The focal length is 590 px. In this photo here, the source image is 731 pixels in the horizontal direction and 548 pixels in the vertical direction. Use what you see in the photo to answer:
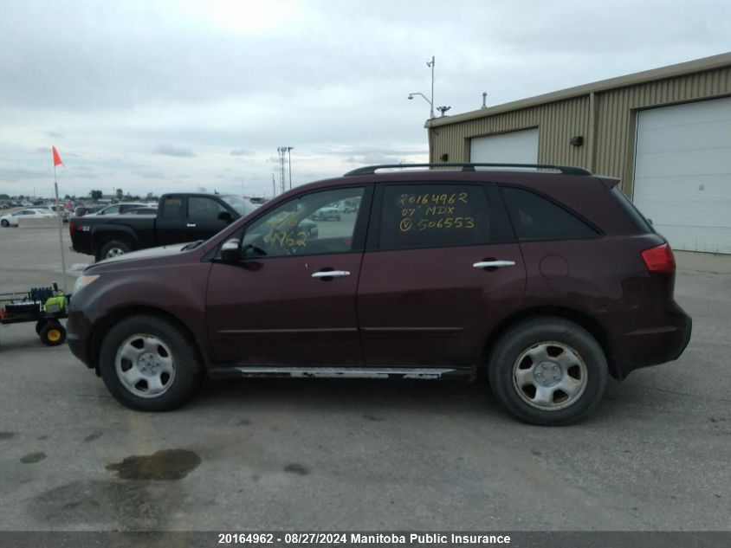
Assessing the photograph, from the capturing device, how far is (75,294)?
4463 millimetres

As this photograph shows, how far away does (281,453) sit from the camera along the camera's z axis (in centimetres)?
370

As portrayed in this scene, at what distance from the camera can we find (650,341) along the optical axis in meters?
3.91

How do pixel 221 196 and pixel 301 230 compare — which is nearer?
pixel 301 230

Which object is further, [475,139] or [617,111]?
[475,139]

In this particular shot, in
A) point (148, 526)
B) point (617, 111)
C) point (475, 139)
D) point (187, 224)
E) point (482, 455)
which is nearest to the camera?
point (148, 526)

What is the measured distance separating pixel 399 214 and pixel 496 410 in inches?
64.5

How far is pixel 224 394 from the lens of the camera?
482 centimetres

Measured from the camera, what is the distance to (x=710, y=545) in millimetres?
2677

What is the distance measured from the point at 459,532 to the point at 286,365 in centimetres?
186

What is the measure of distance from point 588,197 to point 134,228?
951 cm

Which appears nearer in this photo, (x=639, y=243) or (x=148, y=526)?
(x=148, y=526)

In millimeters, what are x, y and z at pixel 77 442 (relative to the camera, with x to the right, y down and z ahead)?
(-1903, 1116, 3877)

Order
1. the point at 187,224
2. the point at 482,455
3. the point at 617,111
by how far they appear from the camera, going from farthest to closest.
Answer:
the point at 617,111 → the point at 187,224 → the point at 482,455

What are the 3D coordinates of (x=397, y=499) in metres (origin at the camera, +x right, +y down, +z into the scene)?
(0.17, 1.20, 3.12)

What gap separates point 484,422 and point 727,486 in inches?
58.6

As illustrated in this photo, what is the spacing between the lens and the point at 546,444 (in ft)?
12.4

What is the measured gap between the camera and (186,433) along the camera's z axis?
403 centimetres

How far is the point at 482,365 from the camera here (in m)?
4.17

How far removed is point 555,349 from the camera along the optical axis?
13.1 ft

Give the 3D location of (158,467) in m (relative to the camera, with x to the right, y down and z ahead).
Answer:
(-1.24, 1.16, 3.51)

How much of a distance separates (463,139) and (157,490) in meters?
21.3

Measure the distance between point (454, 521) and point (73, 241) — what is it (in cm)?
1138
